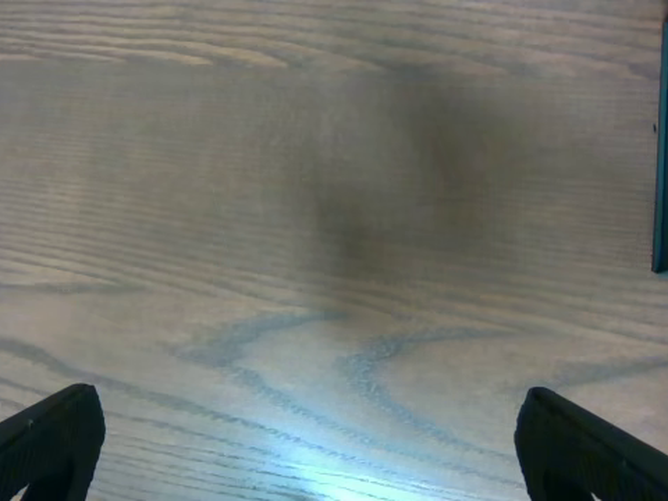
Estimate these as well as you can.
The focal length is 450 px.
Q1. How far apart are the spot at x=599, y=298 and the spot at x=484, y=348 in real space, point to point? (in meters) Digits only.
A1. 0.077

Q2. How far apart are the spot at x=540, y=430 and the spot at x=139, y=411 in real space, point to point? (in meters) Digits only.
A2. 0.275

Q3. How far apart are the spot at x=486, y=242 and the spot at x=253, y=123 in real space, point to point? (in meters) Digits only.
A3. 0.185

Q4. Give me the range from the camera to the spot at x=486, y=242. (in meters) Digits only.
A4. 0.301

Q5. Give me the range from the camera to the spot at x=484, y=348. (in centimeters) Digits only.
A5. 28.6

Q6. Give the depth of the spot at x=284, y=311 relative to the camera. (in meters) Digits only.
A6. 0.300

